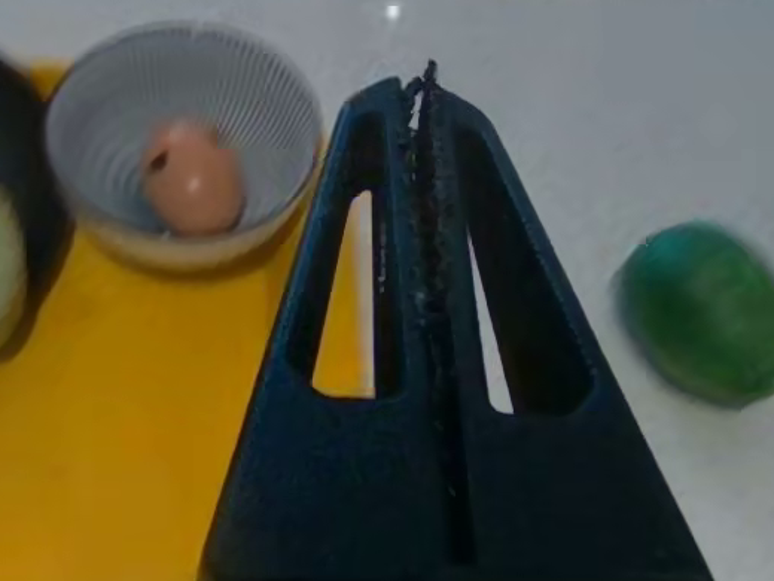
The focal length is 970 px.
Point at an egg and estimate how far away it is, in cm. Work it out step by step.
Pixel: (189, 181)
Edge pixels: (192, 119), (192, 236)
Size in pixels = 236 - 119 = 117 px
Real size ≈ 5.0 cm
Distance = focal length · real size / size in pixels = 970 · 5.0 / 117 = 41.5 cm
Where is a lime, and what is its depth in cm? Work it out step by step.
Pixel: (706, 312)
Edge pixels: (654, 235), (767, 396)
Size in pixels = √((767 - 654)² + (396 - 235)²) = 197 px
Real size ≈ 7.8 cm
Distance = focal length · real size / size in pixels = 970 · 7.8 / 197 = 38.4 cm
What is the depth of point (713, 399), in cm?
40.2
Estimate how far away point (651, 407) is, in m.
0.418
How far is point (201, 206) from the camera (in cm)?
39.9
